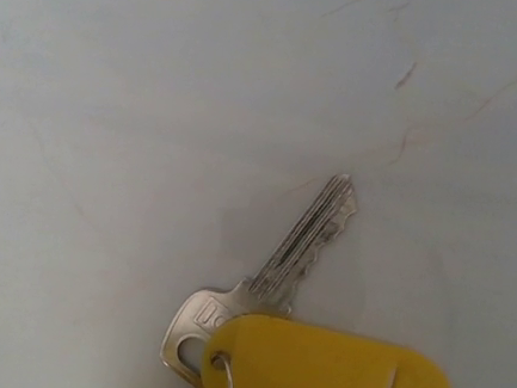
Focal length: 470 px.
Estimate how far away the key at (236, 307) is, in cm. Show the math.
Real size ≈ 5.2 cm
Opposite edges: (169, 368), (355, 201)
Apparent size = √((355 - 169)² + (368 - 201)²) = 250 px
Distance = focal length × real size / apparent size = 470 × 5.2 / 250 = 9.8 cm
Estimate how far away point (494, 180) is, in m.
0.09
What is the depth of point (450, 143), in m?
0.09
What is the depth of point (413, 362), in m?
0.09
